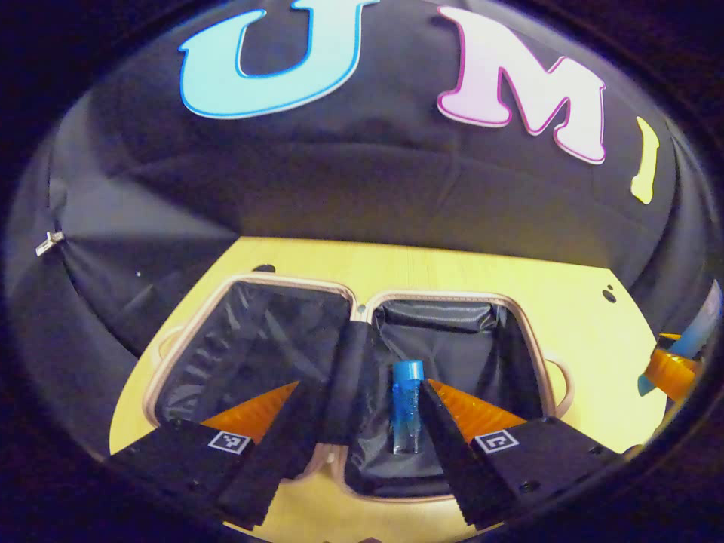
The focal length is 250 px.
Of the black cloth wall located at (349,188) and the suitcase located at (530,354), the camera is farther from the black cloth wall.
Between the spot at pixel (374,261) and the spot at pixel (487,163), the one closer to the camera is the spot at pixel (487,163).
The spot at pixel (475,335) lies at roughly 34 cm from the camera.
